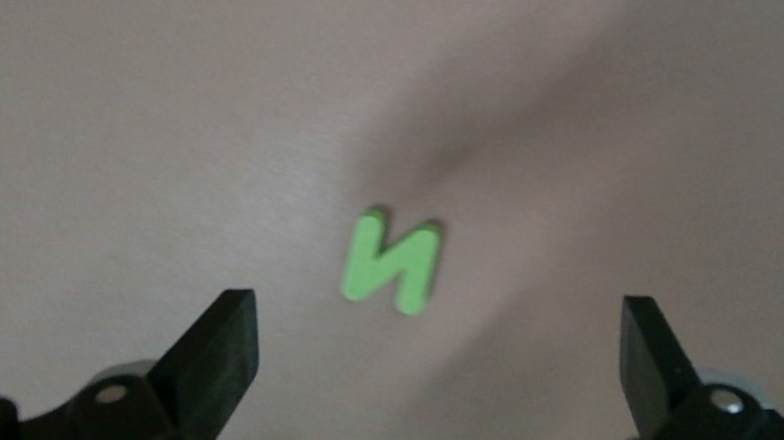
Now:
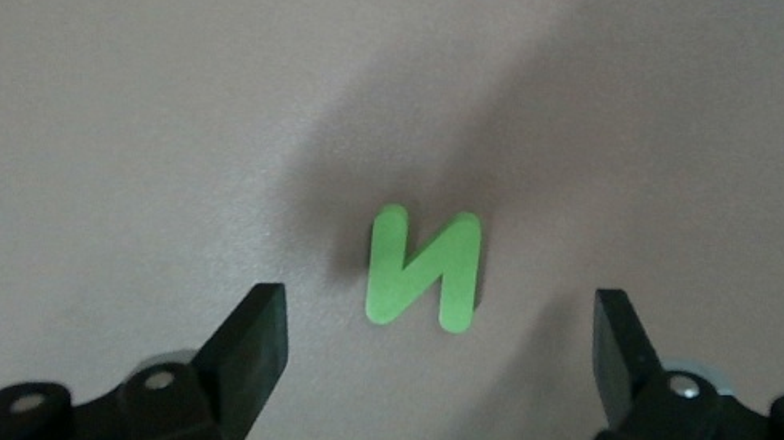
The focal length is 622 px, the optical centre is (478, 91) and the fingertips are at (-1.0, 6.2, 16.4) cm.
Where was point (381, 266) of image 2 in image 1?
[357, 255]
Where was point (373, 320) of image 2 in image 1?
[345, 296]
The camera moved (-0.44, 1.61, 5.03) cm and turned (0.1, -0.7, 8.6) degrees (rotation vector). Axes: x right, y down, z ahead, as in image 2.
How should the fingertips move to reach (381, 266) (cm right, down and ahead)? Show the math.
In image 1: (357, 255)
Lens distortion: small, but the shift is too small to rely on once the turn is undone
Estimated depth ≈ 17.1 cm
Right of the camera = (x - centre x) * depth / focal length = (381 - 478) * 17.1 / 622 = -2.7 cm
Down from the camera = (y - centre y) * depth / focal length = (266 - 91) * 17.1 / 622 = 4.8 cm
Offset = (right, down, depth) - fingertips = (-2.7, 4.8, 17.1) - (-1.0, 6.2, 16.4) = (-1.7, -1.4, 0.7) cm
Is that point where the fingertips would close? maybe
